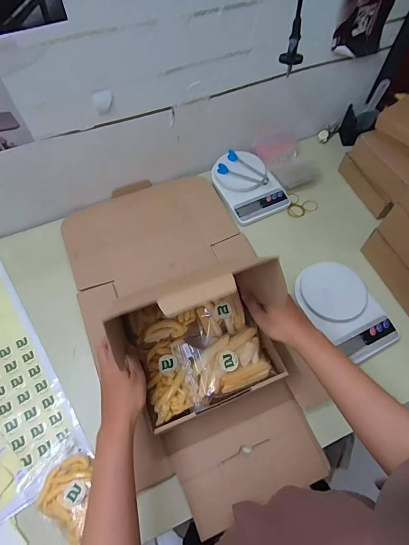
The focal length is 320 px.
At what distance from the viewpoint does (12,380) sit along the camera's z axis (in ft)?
1.771

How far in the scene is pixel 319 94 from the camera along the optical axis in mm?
773

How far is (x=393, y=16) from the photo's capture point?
0.645 meters

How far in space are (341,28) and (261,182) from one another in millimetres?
314

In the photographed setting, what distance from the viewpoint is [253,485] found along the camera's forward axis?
0.469 meters

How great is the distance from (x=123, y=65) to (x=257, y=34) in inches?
9.45

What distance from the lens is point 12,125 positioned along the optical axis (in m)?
0.511

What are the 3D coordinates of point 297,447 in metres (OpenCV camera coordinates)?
(0.139, 0.262, 0.489)

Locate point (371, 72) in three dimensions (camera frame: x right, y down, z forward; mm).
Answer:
(383, -459, 741)

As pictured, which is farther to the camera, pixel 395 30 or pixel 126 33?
pixel 395 30

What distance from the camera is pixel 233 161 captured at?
73.5 cm

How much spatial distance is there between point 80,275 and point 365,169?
629 mm

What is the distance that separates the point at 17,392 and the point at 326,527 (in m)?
0.487

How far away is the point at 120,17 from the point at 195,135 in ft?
0.980

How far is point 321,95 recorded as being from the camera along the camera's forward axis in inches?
30.50

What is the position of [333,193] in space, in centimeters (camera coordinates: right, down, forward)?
(29.5, -18.3, 74.6)

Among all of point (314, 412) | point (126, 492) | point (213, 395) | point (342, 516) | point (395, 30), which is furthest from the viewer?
point (395, 30)

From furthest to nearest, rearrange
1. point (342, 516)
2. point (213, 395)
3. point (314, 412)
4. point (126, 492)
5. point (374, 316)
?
point (374, 316) > point (314, 412) > point (213, 395) > point (126, 492) > point (342, 516)

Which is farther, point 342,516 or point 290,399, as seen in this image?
point 290,399

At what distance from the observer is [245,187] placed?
701 mm

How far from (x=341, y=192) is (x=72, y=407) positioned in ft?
2.312

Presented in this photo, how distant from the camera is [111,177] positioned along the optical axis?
704 mm
